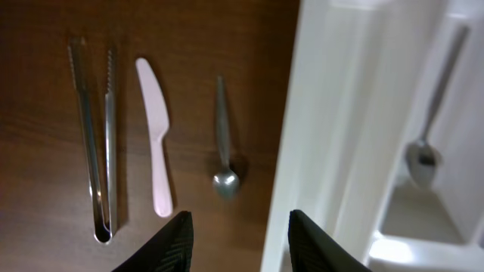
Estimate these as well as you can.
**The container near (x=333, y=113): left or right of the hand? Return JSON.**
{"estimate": "right"}

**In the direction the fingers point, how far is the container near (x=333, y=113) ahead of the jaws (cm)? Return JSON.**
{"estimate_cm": 15.1}

